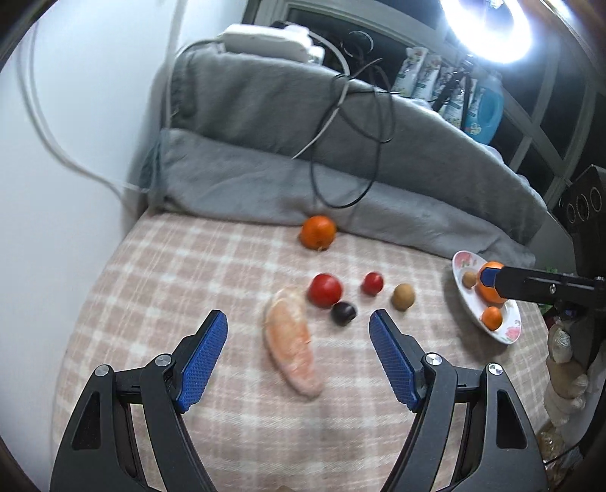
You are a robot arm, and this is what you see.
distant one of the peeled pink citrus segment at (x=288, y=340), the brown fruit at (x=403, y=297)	the brown fruit
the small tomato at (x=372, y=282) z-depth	24.6 cm
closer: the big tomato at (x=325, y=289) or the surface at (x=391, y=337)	the surface at (x=391, y=337)
